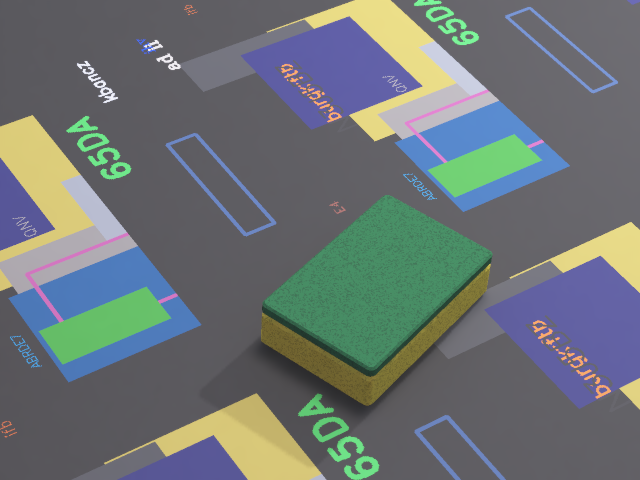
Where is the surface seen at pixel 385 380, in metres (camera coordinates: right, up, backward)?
(0.028, -0.060, -0.758)

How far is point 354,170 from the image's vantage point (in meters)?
0.867

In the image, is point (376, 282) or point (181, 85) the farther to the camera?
point (181, 85)

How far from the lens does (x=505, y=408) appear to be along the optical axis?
2.503 feet

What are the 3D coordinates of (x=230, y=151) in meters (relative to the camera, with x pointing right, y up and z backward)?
(-0.044, 0.044, -0.873)

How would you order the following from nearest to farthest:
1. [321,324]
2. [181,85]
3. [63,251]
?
[321,324], [63,251], [181,85]

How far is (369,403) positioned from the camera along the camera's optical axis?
0.757 meters

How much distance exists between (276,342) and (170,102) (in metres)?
0.178

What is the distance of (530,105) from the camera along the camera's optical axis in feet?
2.987

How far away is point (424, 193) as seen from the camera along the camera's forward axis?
85.8 cm

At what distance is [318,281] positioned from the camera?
2.546ft

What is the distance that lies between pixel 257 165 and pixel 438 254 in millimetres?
120

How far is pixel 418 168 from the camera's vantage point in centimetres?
87.1

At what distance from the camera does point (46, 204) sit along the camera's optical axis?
0.839m

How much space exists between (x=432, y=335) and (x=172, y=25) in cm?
26.0

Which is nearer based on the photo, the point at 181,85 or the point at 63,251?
the point at 63,251

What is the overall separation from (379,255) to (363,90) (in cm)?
14.8

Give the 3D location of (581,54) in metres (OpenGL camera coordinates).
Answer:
(0.140, 0.099, -0.943)

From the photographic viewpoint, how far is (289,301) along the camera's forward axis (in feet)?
2.514

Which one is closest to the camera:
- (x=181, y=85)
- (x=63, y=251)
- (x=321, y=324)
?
(x=321, y=324)

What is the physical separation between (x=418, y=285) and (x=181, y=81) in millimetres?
202

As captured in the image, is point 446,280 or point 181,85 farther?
point 181,85
